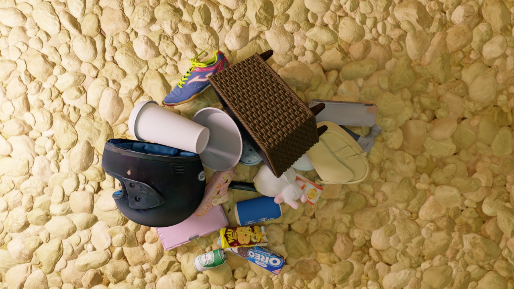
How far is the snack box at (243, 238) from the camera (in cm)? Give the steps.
Endpoints: (219, 238), (266, 235)
Real size: about 14.9 cm
Apparent size = sqrt((266 - 219)^2 + (238 - 235)^2) = 47 px
Focal length: about 370 px
Distance = focal length * real size / apparent size = 370 * 14.9 / 47 = 117.3 cm
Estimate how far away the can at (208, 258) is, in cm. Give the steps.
Endpoints: (194, 265), (226, 254)
Real size: about 10.9 cm
Apparent size = sqrt((226 - 194)^2 + (265 - 254)^2) = 34 px
Distance = focal length * real size / apparent size = 370 * 10.9 / 34 = 118.6 cm
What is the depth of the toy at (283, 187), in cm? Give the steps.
Endpoints: (254, 185), (301, 185)
Real size: about 14.8 cm
Apparent size = 301 - 254 = 47 px
Distance = focal length * real size / apparent size = 370 * 14.8 / 47 = 116.5 cm
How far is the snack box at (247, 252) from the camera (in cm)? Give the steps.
Endpoints: (220, 229), (285, 262)
Real size: about 23.9 cm
Apparent size = sqrt((285 - 220)^2 + (262 - 229)^2) = 73 px
Distance = focal length * real size / apparent size = 370 * 23.9 / 73 = 121.1 cm
